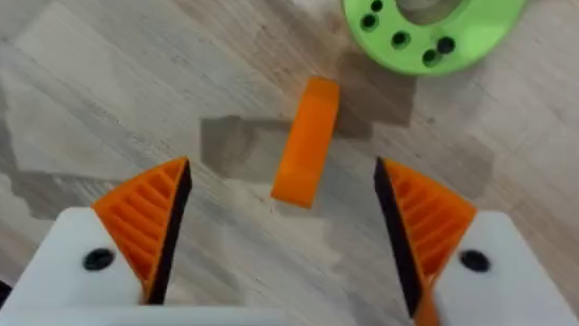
Prompt: Out of the surface at <2, 179> and the lime-green disc at <435, 5>, which is closer in?
Response: lime-green disc at <435, 5>

Prompt: Is the surface at <247, 6> nearer to the camera than the surface at <331, 308>, or the other way round?
Response: surface at <247, 6>

Prompt: What is the Euclidean distance between the surface at <247, 6> and the lime-green disc at <435, 5>, in inches? Number only.
Response: 4.2

Prompt: How far is the surface at <60, 27> from where the picture was taken, in inches? Number only.
Response: 9.8

Prompt: How far back from the lens is the surface at <192, 97>, in inches? Number only.
Response: 10.1

Prompt: Work out how far the surface at <257, 110> is from the camera's viewpoint. I need it in inches. Number only.
Response: 10.1

Prompt: What's the depth of the surface at <265, 229> in this frame, in inches? Number only.
Response: 11.5

